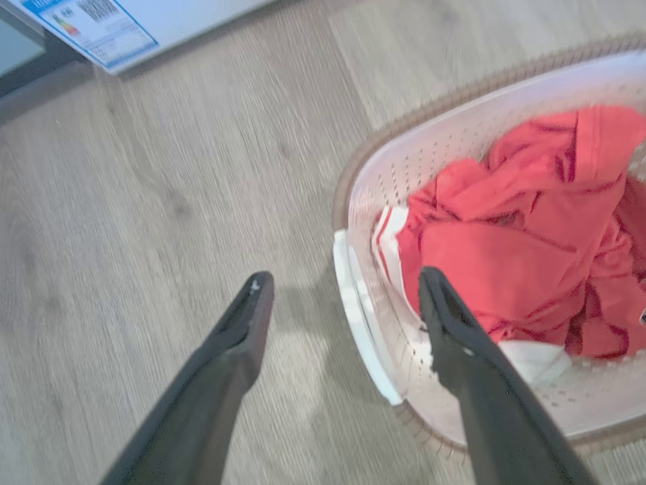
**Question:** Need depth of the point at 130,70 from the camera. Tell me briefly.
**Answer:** Seen from the camera, the point at 130,70 lies at a depth of 47.1cm.

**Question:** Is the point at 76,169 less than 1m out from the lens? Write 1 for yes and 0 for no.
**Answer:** 1

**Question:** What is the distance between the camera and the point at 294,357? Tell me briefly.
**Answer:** Relative to the camera, the point at 294,357 sits at a depth of 39.9cm.

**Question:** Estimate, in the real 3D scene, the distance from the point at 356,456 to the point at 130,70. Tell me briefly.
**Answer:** The estimated distance from the point at 130,70 to the point at 356,456 is 52.3cm.

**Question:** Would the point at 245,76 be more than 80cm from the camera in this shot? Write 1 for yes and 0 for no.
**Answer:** 0

